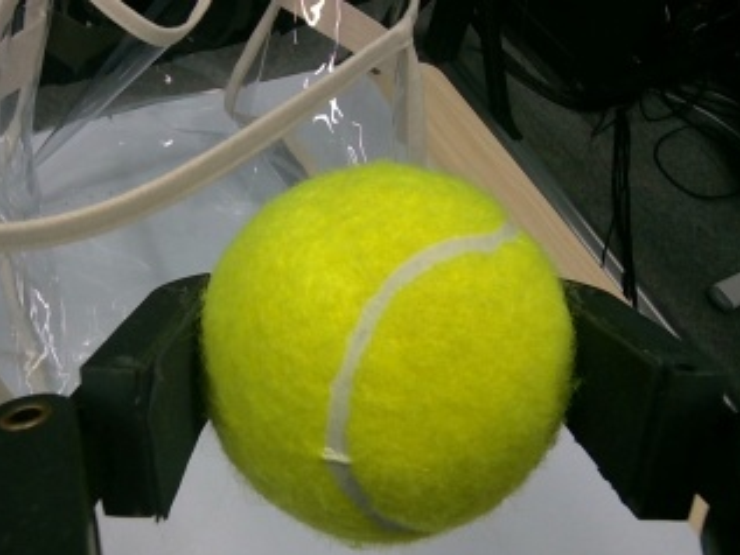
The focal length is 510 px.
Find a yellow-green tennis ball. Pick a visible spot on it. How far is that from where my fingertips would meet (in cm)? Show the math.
Where the fingertips would meet: pixel (373, 308), depth ≈ 11.2 cm
Yellow-green tennis ball: pixel (388, 350), depth ≈ 6.9 cm
Forward = object depth - fingertip depth = 6.9 - 11.2 = -4.3 cm
Right of the fingertips ≈ -0.1 cm
Down from the fingertips ≈ 0.3 cm
Distance = √(forward² + right² + down²) = √((-4.3)² + (-0.1)² + 0.3²) = 4.3 cm
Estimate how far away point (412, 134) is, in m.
0.282
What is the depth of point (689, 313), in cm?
119.1
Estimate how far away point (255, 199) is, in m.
0.418
